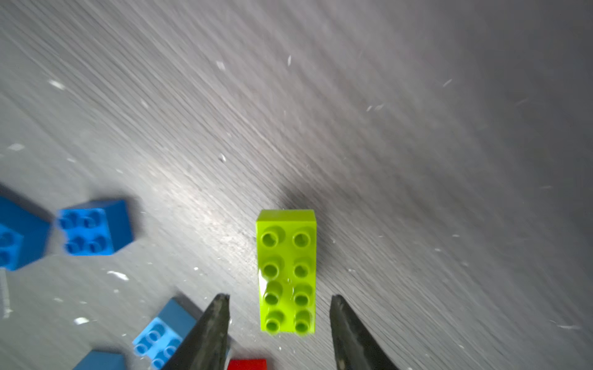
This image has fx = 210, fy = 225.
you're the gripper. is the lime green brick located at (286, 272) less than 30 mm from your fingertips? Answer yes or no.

Yes

